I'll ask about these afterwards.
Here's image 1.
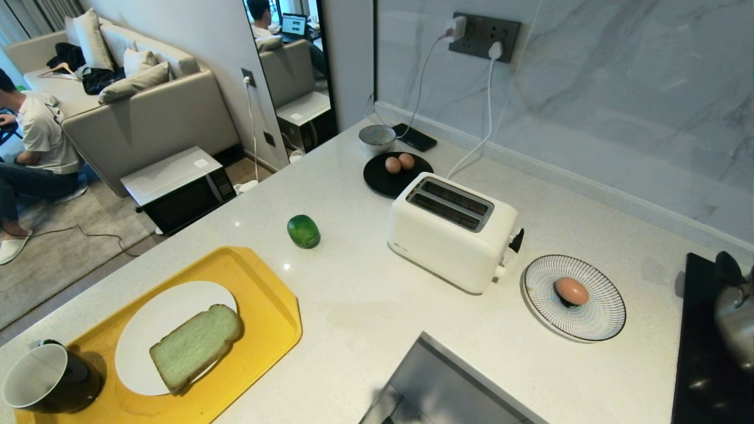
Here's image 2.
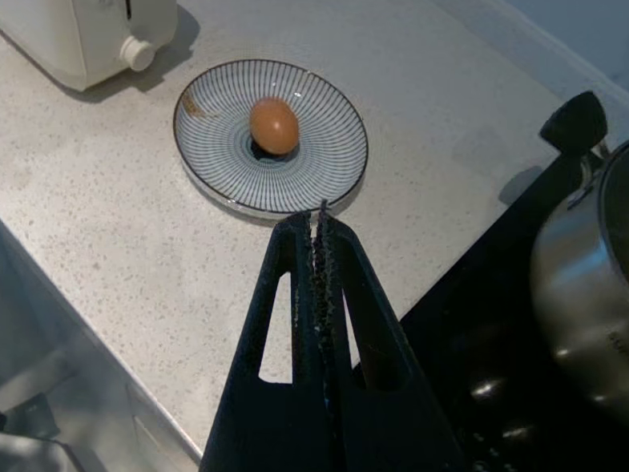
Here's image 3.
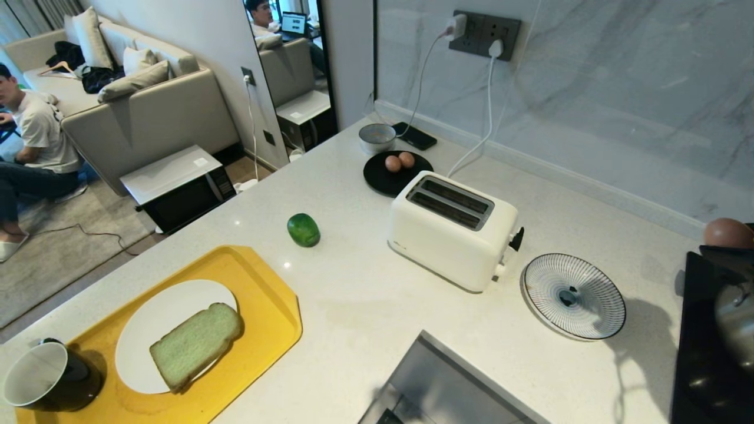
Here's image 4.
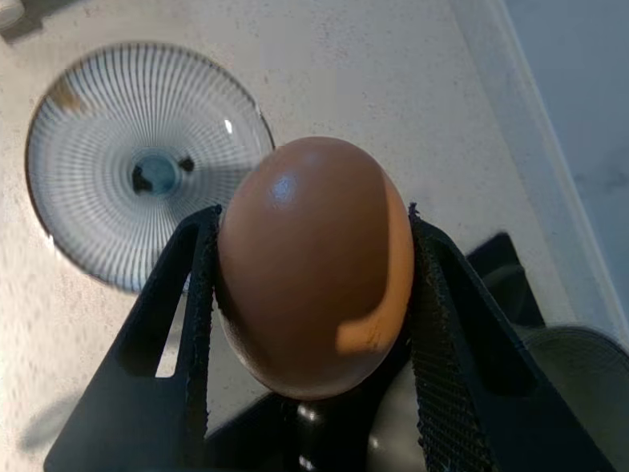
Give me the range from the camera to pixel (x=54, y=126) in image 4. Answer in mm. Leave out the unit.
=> 357
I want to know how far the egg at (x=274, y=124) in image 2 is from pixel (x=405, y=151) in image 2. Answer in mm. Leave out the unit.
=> 153
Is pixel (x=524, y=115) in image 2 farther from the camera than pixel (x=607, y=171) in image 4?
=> yes
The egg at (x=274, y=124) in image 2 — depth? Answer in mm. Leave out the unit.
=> 460
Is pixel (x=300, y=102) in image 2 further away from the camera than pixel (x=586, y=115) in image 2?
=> yes
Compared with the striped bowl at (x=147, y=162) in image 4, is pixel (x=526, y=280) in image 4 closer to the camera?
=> no
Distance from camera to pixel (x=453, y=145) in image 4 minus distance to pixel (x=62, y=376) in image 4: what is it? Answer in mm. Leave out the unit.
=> 197
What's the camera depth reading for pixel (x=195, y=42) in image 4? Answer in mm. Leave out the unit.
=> 422
